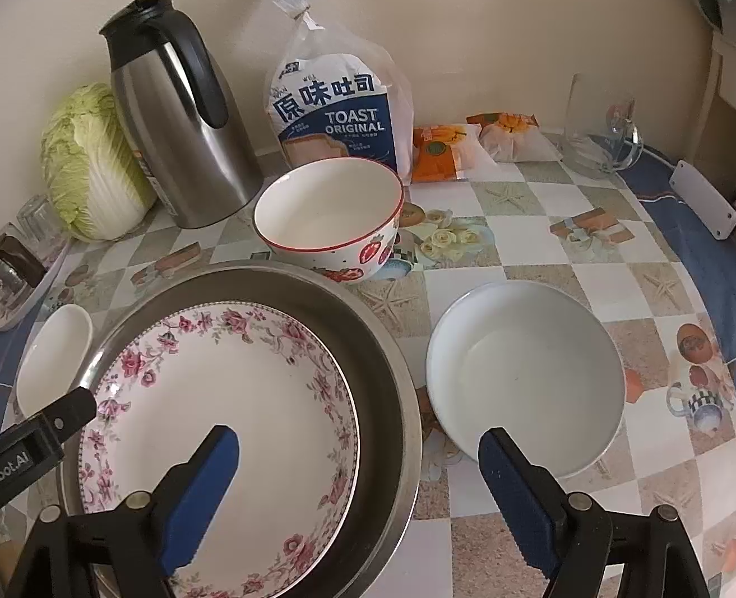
Find which of the steel basin at (383, 388) and the point at (540, 477) lies farther from the camera.
the steel basin at (383, 388)

The floral-rimmed plate at (279, 443) further away than the toast bag at (344, 107)? Return a boolean.
false

Farther one, the point at (174, 101) or the round white bowl at (523, 376)?
the point at (174, 101)

how about the point at (98, 139), is it farther than 66 centimetres from the camera
Return a boolean.
false

how far between the toast bag at (344, 107) and the floral-rimmed plate at (279, 443)
27.5 centimetres

